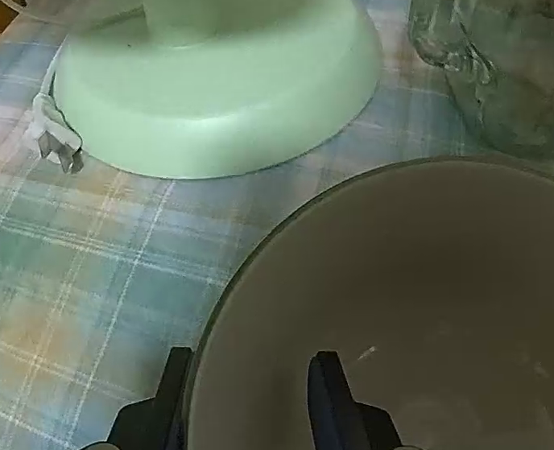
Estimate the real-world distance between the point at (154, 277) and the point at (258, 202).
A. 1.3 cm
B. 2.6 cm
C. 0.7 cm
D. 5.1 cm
D
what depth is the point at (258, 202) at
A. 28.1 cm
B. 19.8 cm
B
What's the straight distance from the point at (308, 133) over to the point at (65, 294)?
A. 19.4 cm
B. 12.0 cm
B
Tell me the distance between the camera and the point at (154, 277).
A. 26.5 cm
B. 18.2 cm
B
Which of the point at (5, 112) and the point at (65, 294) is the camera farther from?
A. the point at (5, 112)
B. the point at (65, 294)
A
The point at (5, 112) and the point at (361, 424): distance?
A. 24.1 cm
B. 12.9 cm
A
